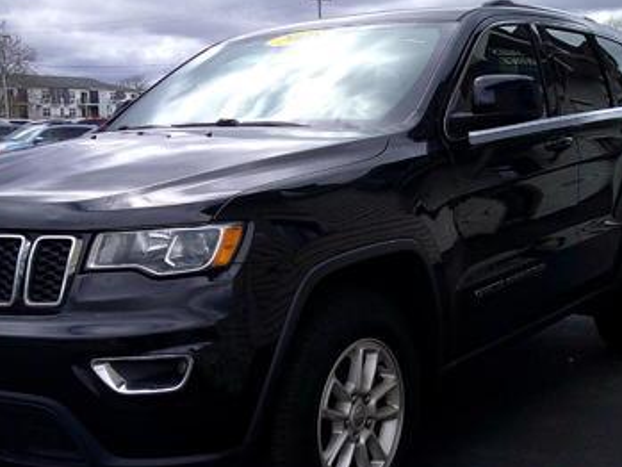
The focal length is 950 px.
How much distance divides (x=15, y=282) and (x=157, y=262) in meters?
0.43

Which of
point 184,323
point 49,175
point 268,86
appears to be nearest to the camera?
point 184,323

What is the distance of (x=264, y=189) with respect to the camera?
2776mm

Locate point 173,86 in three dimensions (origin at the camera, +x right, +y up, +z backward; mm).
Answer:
(-672, 718, -4618)

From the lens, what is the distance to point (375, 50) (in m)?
3.98

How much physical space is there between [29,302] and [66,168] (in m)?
0.65

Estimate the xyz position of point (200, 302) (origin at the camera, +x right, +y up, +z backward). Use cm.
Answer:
(-30, -19, -255)

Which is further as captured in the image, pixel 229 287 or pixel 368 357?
pixel 368 357

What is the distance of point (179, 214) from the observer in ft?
8.61

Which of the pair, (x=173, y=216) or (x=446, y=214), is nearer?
(x=173, y=216)

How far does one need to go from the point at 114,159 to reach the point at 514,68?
195 centimetres

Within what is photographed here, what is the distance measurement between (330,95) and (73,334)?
5.54 ft

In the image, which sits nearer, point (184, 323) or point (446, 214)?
point (184, 323)

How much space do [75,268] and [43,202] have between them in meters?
0.27

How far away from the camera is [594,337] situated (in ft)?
19.6

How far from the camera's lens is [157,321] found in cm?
251

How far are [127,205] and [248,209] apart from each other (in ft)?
1.13

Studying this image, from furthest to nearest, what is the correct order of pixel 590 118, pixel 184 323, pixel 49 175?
pixel 590 118 → pixel 49 175 → pixel 184 323

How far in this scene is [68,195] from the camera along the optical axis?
2.77 metres

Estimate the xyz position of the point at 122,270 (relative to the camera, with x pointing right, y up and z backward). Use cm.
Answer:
(-52, -10, -258)

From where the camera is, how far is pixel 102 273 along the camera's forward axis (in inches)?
102

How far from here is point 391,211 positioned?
3196 millimetres

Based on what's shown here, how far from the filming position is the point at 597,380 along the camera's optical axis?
5.03 metres
